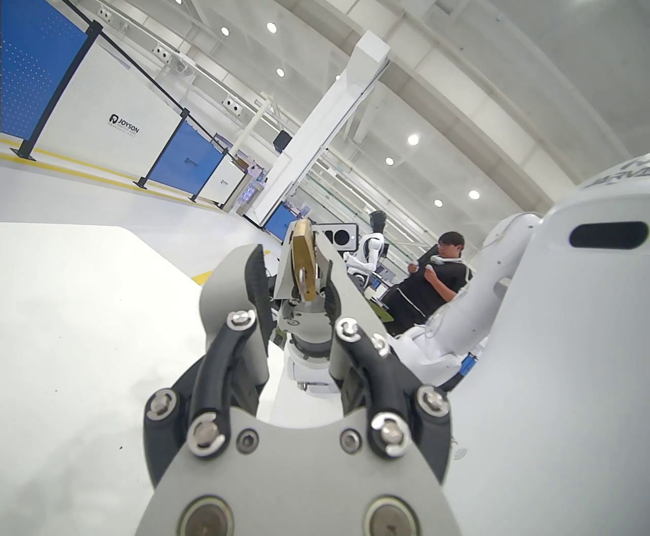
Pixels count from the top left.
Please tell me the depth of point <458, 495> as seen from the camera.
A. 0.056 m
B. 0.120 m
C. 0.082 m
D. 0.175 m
D
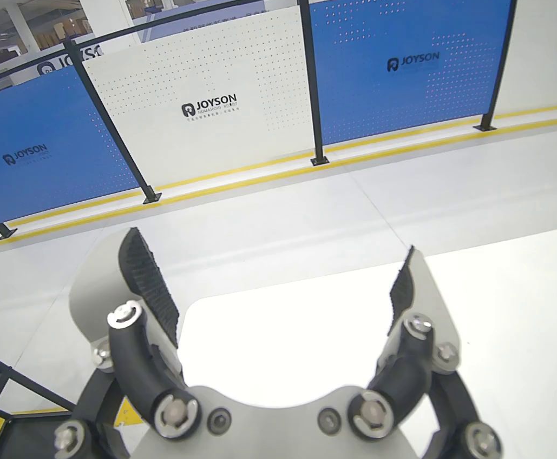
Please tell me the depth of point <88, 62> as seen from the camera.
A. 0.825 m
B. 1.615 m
B
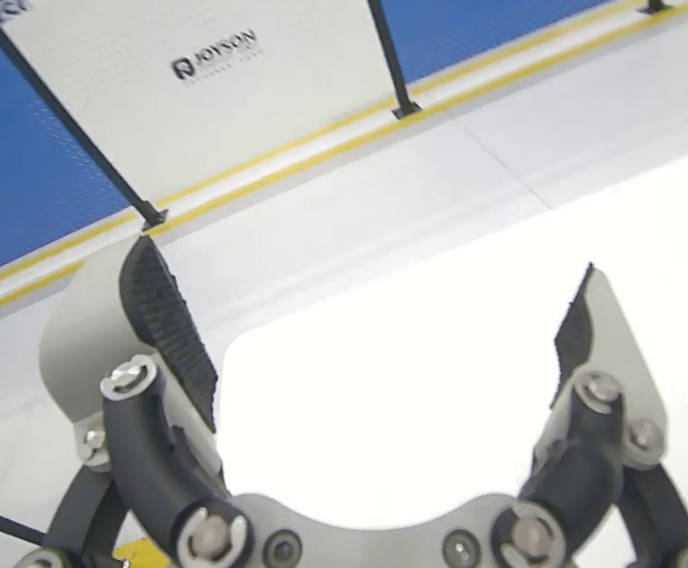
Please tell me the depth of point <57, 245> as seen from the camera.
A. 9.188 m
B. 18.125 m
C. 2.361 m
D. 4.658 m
C
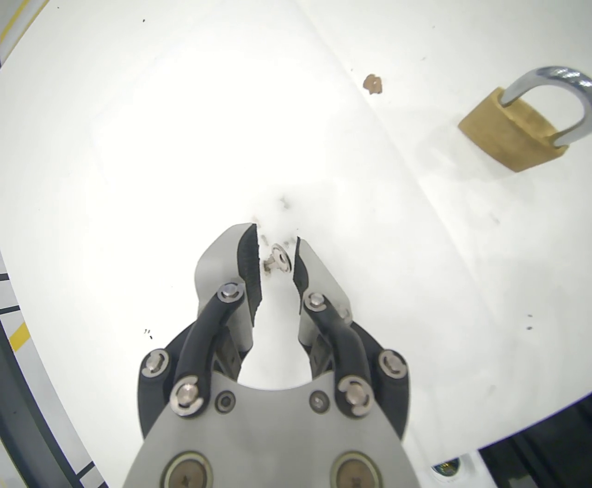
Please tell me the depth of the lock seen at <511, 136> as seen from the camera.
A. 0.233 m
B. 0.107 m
B
